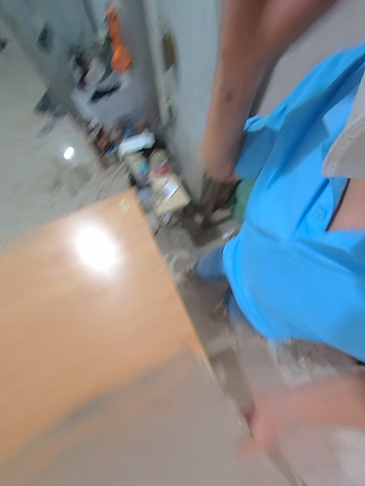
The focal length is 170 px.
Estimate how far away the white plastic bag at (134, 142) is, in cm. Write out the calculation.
Opposite edges: (117, 149), (154, 137)
True size ≈ 25.3 cm
Size in the image = sqrt((154 - 117)^2 + (149 - 137)^2) = 39 px
Distance from the camera = focal length * true size / size in the image = 170 * 25.3 / 39 = 110.3 cm
